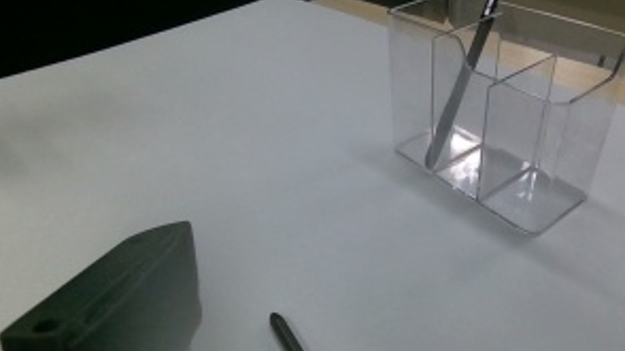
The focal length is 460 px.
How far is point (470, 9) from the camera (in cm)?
29.3
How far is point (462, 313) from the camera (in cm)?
22.8
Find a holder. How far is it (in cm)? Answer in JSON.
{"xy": [519, 156], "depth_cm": 24.3}
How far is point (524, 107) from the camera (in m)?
0.226
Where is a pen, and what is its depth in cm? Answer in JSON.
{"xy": [445, 126], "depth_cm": 27.9}
